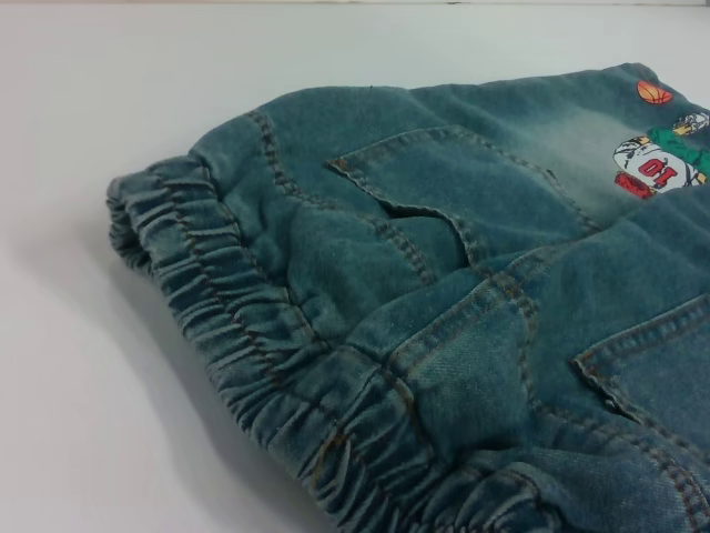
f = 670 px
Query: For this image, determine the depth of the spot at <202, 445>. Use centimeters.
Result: 23.9 cm
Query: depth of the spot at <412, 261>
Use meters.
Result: 0.304 m
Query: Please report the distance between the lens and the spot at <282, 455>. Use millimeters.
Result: 209 mm
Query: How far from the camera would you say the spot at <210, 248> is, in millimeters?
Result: 269 mm
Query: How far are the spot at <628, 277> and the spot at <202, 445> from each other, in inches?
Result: 8.6 in
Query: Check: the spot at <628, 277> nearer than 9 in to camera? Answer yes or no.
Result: No
